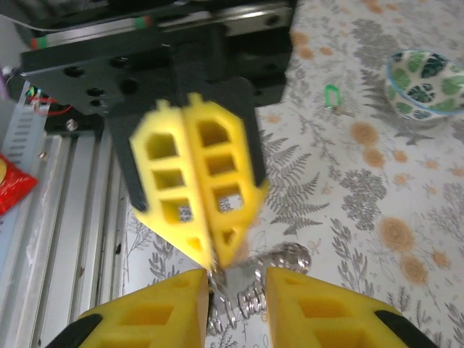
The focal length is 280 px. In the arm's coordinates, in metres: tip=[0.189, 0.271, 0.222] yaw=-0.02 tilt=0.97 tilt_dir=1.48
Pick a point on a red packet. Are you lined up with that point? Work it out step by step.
Red packet: pixel (17, 184)
Where the gripper would land if lowered vertically: (215, 318)
Offset right in the picture: about -0.221 m
Offset up in the picture: about 0.132 m
Picture right, in the arm's axes = (cos(yaw), sin(yaw)) = (cos(-0.02), sin(-0.02)) = (1.000, -0.020)
Picture up, in the arm's axes = (-sin(yaw), cos(yaw)) = (0.020, 1.000)
Move = offset right * picture right + offset up * picture up = -0.221 * (1.000, -0.020) + 0.132 * (0.020, 1.000) = (-0.218, 0.136) m
New position = tip + move = (0.189, 0.271) + (-0.218, 0.136) = (-0.029, 0.407) m
Distance to move = sqrt((-0.218)^2 + 0.136^2) = 0.257 m
Lined up (within 0.02 m)? 0.257 >= 0.02, so no
